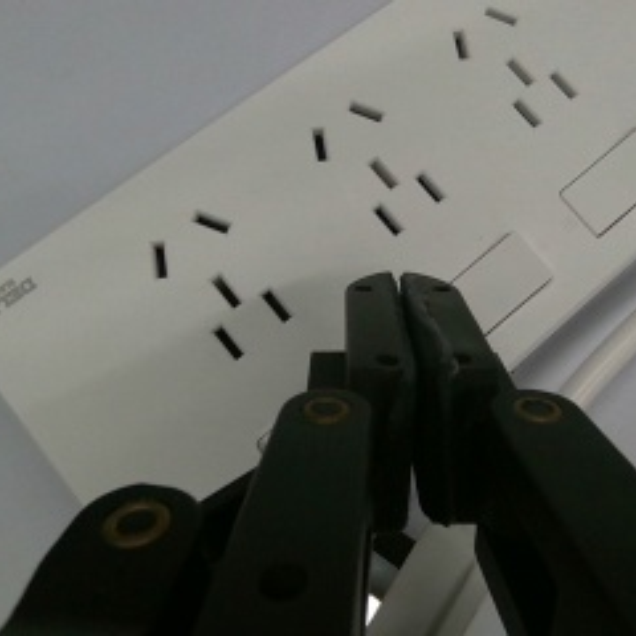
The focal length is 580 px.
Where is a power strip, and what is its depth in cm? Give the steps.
Pixel: (483, 149)
Edges: (311, 60), (516, 363)
Size in the image = sqrt((516 - 311)**2 + (363 - 60)**2) = 366 px
Actual size ~ 8.5 cm
Distance = focal length * actual size / size in the image = 580 * 8.5 / 366 = 13.5 cm
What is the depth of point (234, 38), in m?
0.16
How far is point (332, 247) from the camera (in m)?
0.13
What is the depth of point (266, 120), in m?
0.13
